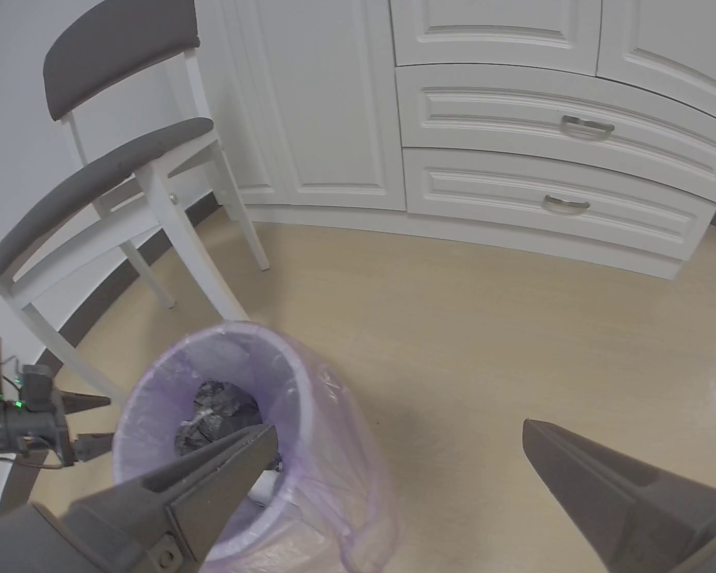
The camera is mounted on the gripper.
At what distance from the camera does the spot at (588, 388) appear?
A. 238mm
B. 346mm
B
I'm trying to figure out how much farther back the spot at (381, 252) is than the spot at (508, 518). Any idea?
A. 487mm
B. 120mm
C. 191mm
D. 305mm
A
Compare the spot at (304, 295) with the spot at (607, 351): which one is closer to the camera?
A. the spot at (607, 351)
B. the spot at (304, 295)
A
I'd like the distance from the camera to the spot at (280, 118).
A. 1607mm
B. 2501mm
C. 663mm
D. 1032mm
C
If I'm looking through this camera, how far away is the spot at (455, 261)?
A. 658mm
B. 1253mm
A
